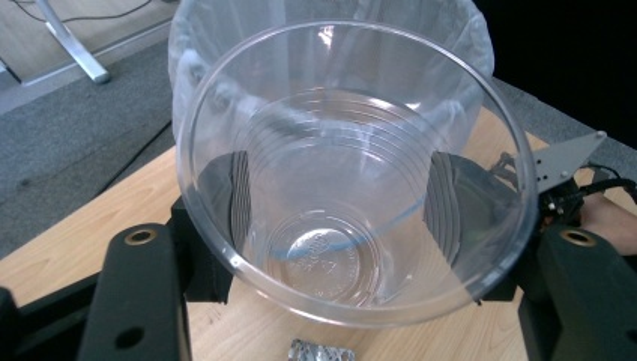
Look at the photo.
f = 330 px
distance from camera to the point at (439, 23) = 293 mm
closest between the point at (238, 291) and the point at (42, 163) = the point at (238, 291)
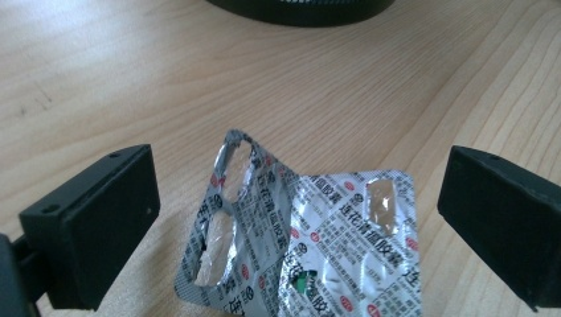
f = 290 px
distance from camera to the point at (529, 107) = 174 mm
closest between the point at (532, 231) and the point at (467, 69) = the point at (532, 231)
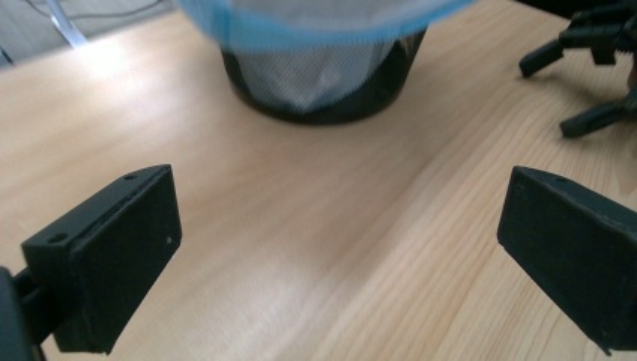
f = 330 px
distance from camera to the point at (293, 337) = 186 mm
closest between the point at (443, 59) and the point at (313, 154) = the point at (313, 154)
